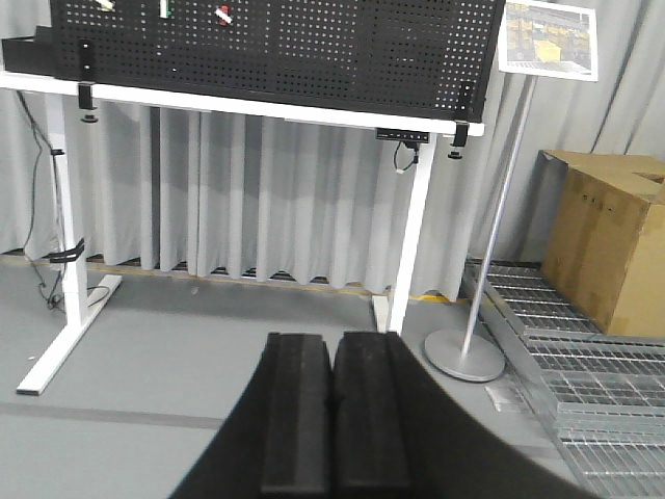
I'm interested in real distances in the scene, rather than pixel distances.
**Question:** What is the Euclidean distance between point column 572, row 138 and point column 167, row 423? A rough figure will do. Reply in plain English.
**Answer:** Measured point to point, point column 572, row 138 and point column 167, row 423 are 1.8 meters apart.

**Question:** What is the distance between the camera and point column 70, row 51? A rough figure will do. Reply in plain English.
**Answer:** From where the picture was taken, point column 70, row 51 is about 1.2 meters away.

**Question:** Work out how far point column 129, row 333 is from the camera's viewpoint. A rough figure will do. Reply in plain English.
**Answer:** The estimated depth of point column 129, row 333 from the camera is 1.7 meters.

